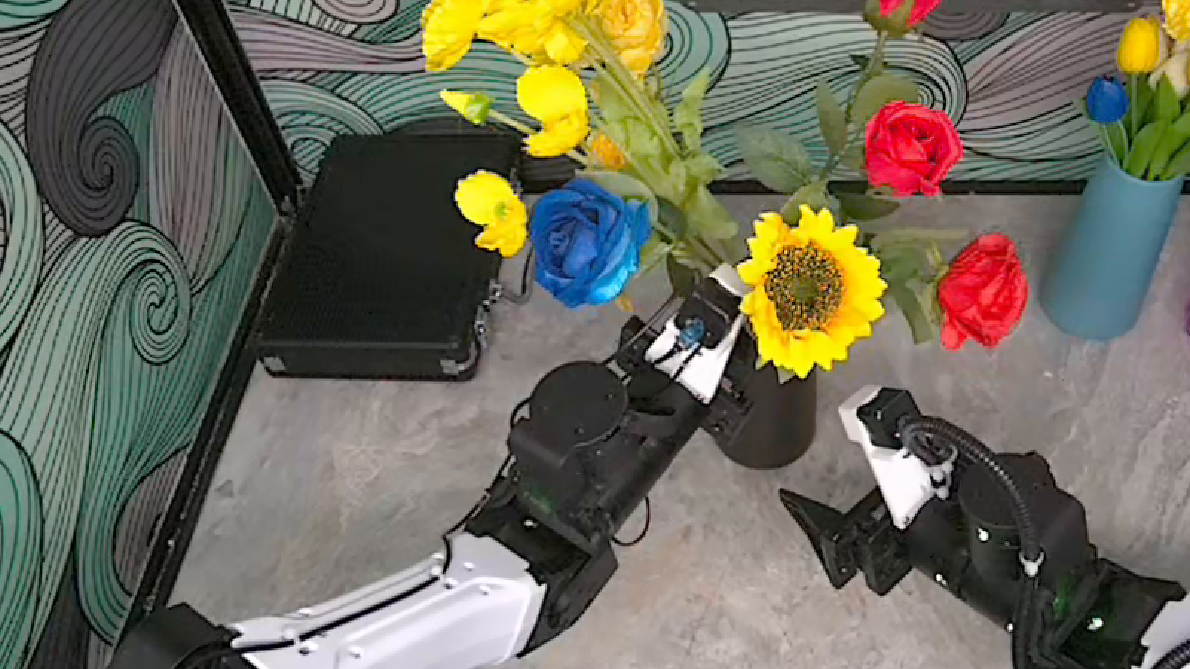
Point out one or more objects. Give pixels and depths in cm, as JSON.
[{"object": "teal ceramic vase", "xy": [1106, 265], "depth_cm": 104.1}, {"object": "yellow tulip bouquet", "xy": [1158, 113], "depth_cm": 89.1}]
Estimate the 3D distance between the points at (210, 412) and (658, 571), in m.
0.51
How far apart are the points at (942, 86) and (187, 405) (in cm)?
85.0
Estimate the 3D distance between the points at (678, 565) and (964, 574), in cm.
33.0
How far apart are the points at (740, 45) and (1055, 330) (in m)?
0.44
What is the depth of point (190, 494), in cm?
105.0
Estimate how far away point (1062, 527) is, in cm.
61.7
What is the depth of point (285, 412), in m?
1.05
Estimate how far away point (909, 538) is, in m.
0.72
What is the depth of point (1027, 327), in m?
1.12
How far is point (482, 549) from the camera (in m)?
0.62
